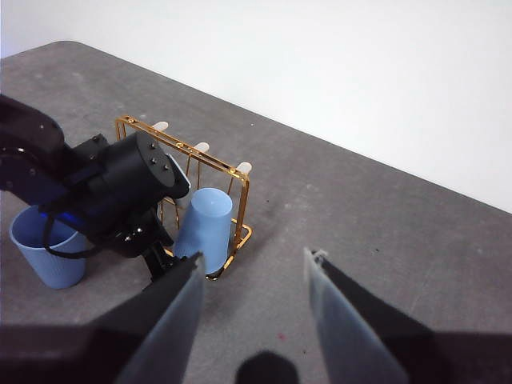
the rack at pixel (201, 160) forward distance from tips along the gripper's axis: 0.36 m
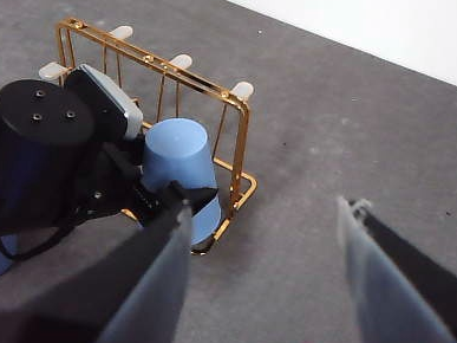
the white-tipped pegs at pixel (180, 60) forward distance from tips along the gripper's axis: 0.42 m
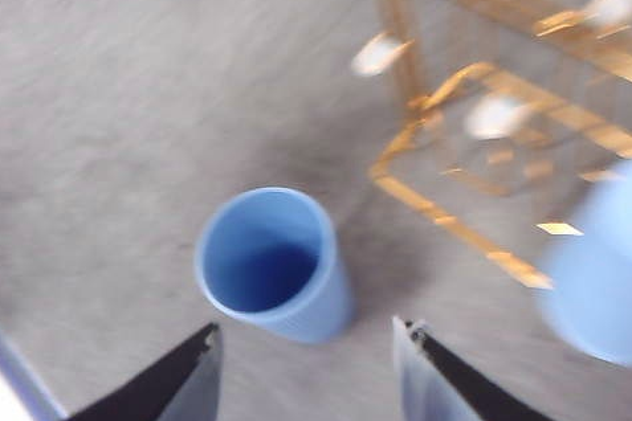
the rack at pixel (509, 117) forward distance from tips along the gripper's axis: 0.18 m
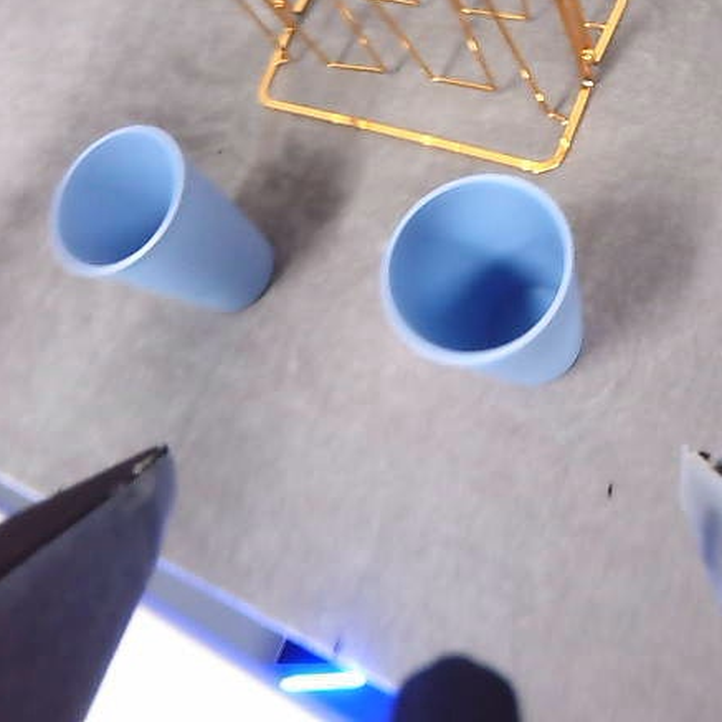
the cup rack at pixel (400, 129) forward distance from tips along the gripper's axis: 0.37 m
